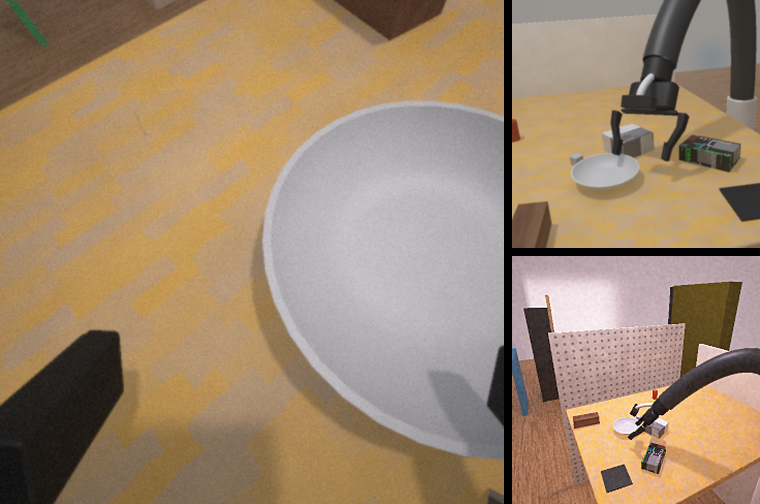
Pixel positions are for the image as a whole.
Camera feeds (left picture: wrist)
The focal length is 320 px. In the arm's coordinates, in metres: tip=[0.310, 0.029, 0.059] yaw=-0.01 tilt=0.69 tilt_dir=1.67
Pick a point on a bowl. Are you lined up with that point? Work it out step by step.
Bowl: at (456, 269)
Going straight down, the gripper lands at: (304, 371)
Error right in the picture ≈ 0.062 m
Error up in the picture ≈ 0.040 m
Picture right, in the arm's axes = (cos(yaw), sin(yaw)) = (cos(-0.01), sin(-0.01)) = (1.000, -0.010)
Picture up, in the arm's axes = (-sin(yaw), cos(yaw)) = (0.010, 1.000)
Move = error right × picture right + error up × picture up = 0.062 × (1.000, -0.010) + 0.040 × (0.010, 1.000) = (0.062, 0.039) m
Target = tip + move = (0.310, 0.029) + (0.062, 0.039) = (0.372, 0.068) m
Distance to move = √(0.062² + 0.039²) = 0.073 m
Lined up (within 0.02 m)? 0.073 ≥ 0.02, so no
